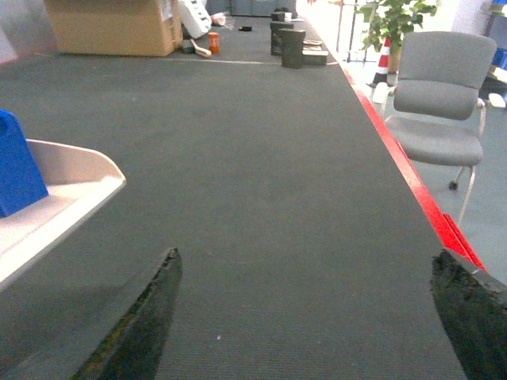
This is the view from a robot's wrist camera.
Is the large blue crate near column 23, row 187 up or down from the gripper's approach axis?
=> down
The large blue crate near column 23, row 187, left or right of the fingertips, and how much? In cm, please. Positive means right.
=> -23.4
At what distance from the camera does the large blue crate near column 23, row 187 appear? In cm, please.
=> 29.4
